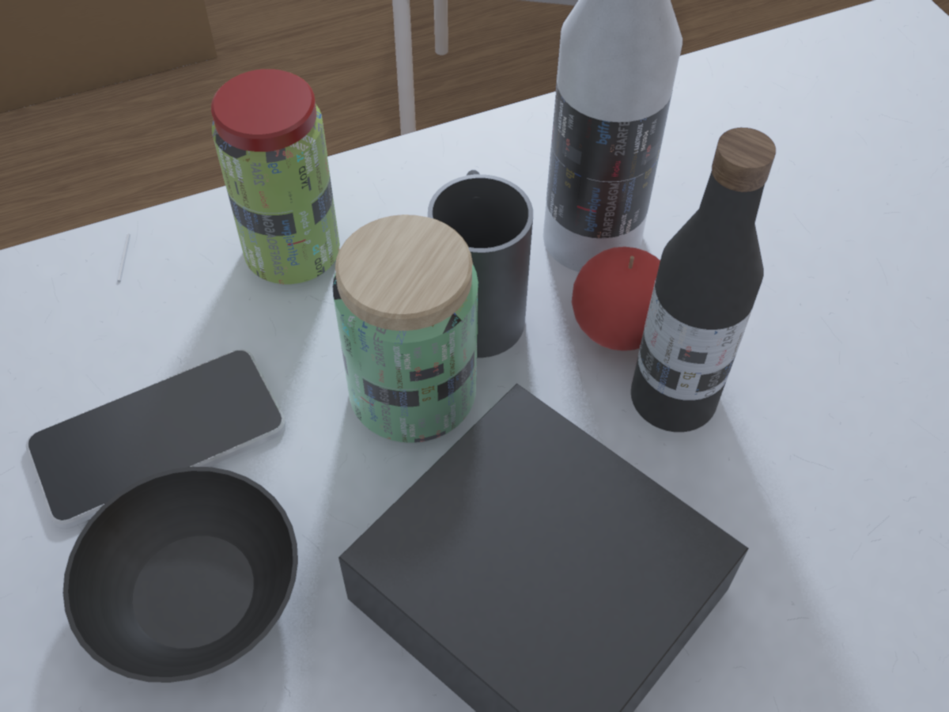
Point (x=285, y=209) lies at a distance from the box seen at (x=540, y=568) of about 0.300 meters.
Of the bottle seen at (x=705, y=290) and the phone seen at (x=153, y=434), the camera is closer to the bottle.
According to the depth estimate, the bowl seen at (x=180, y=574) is 0.647 meters from the camera.
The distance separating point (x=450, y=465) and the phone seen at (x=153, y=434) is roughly 0.211 meters.
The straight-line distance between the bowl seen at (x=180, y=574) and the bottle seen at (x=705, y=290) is 0.357 meters.
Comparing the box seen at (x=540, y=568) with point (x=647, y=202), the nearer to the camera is the box seen at (x=540, y=568).
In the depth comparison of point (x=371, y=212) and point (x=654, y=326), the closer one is point (x=654, y=326).
